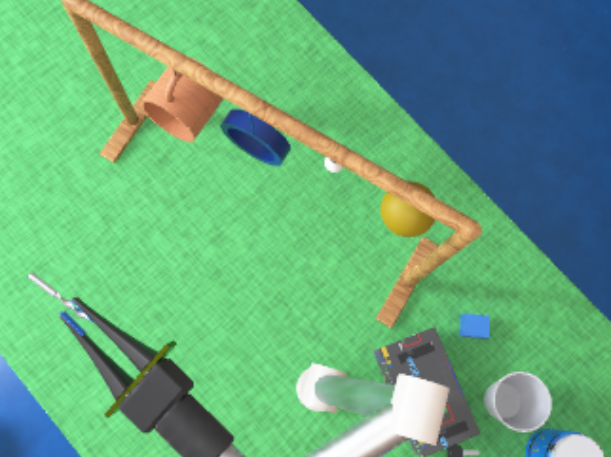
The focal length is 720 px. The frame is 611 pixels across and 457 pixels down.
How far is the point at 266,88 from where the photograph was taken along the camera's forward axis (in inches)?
49.68

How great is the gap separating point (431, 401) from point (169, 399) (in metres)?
0.272

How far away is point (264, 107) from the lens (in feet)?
2.677

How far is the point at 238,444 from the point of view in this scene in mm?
1128

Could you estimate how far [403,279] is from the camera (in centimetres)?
117.0

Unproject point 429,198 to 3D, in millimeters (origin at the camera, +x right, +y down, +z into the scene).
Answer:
(137, -34, 802)

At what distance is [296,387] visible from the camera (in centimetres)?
113.6

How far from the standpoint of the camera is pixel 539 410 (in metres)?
1.096

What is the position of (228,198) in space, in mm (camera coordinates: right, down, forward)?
(-131, -51, 1215)

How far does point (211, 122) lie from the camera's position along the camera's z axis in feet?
4.080

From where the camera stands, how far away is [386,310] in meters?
1.173
